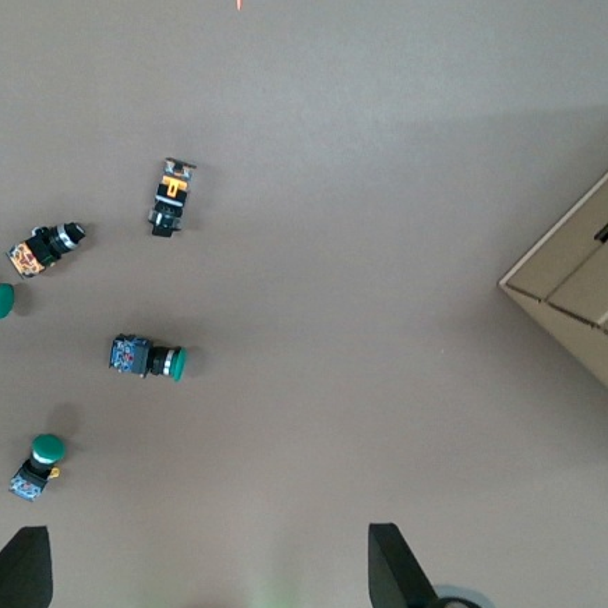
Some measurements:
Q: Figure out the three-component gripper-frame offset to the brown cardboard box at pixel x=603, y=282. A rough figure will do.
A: Right 31 centimeters, up 7 centimeters and forward 29 centimeters.
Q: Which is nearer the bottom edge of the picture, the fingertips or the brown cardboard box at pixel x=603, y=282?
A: The fingertips.
